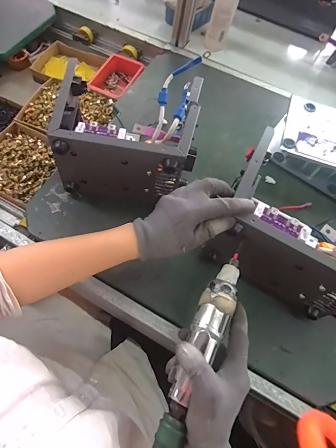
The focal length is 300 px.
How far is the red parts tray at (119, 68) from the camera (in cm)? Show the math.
Endpoints: (130, 58), (101, 93)
Real size ≈ 12.2 cm
Size in the image = sqrt((130 - 101)^2 + (93 - 58)^2) = 45 px
Depth = focal length * real size / size in the image = 300 * 12.2 / 45 = 81.3 cm
